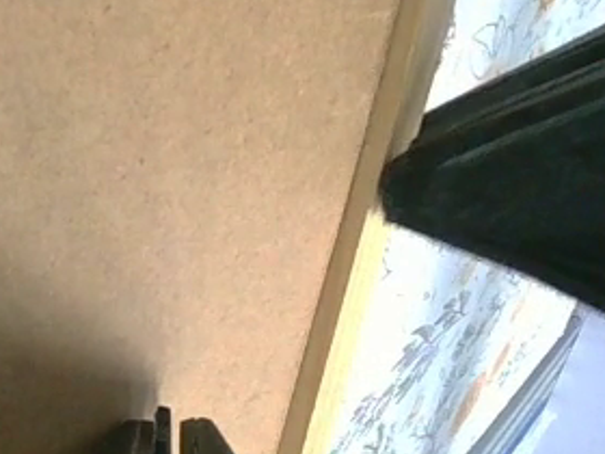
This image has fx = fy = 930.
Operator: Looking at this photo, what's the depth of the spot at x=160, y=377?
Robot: 14.6 centimetres
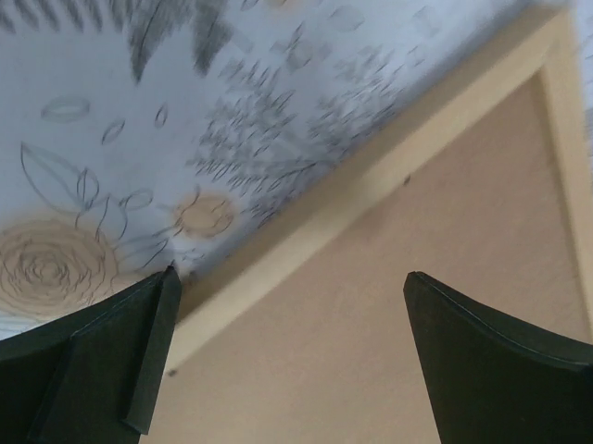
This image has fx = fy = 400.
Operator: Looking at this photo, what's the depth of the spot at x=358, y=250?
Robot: 17.4 centimetres
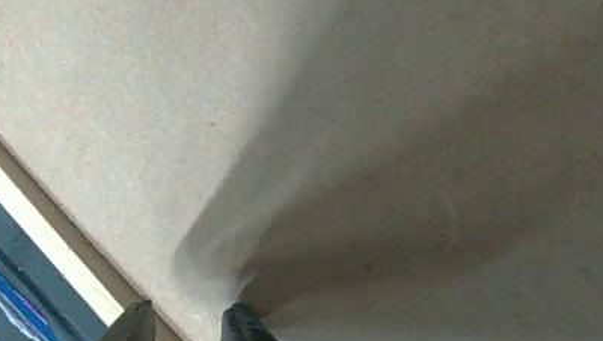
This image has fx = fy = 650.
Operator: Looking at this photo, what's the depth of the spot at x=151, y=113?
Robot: 12.9 centimetres
